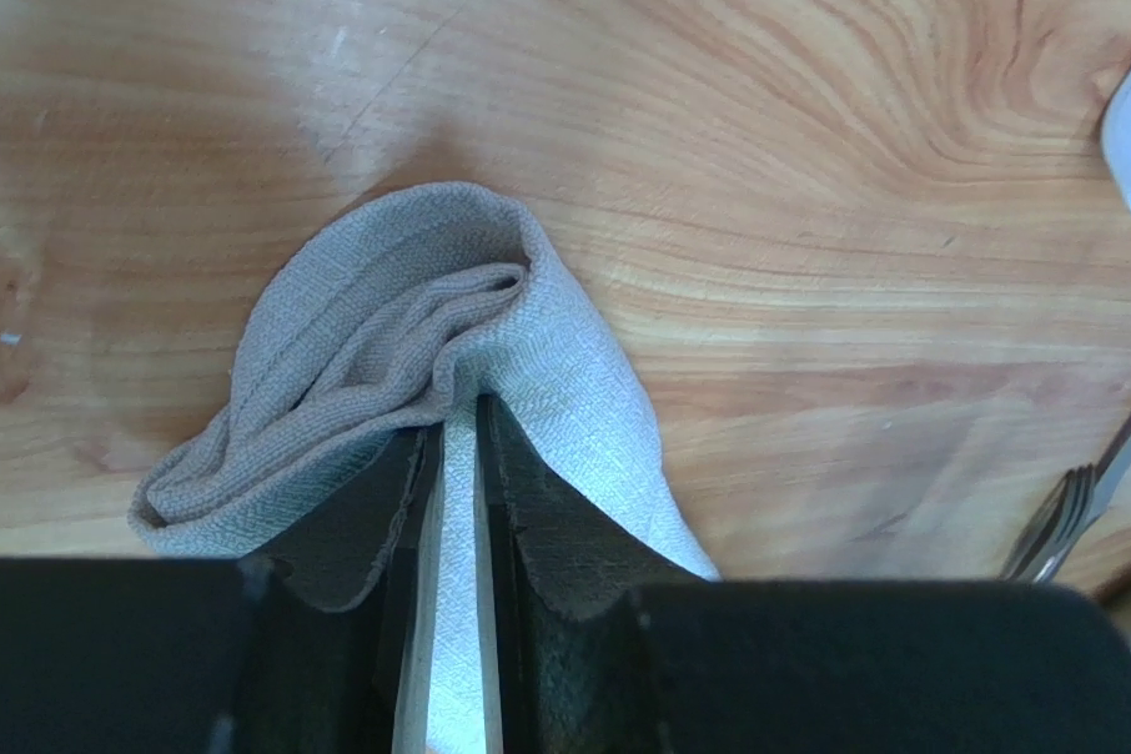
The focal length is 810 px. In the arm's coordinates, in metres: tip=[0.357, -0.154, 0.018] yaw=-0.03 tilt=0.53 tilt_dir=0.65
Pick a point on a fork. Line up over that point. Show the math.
Fork: at (1080, 503)
Spot straight below the gripper: (436, 384)
Error right in the image ~ 0.291 m
Error up in the image ~ -0.151 m
Image right, in the arm's axes = (cos(yaw), sin(yaw)) = (cos(-0.03), sin(-0.03)) = (1.000, -0.030)
Image up, in the arm's axes = (-sin(yaw), cos(yaw)) = (0.030, 1.000)
Move = error right * image right + error up * image up = 0.291 * (1.000, -0.030) + (-0.151) * (0.030, 1.000) = (0.286, -0.160) m
New position = tip + move = (0.357, -0.154) + (0.286, -0.160) = (0.643, -0.314) m
Length of the move = sqrt(0.286**2 + (-0.160)**2) = 0.328 m
Lined up before moving (within 0.02 m)? 0.328 >= 0.02, so no
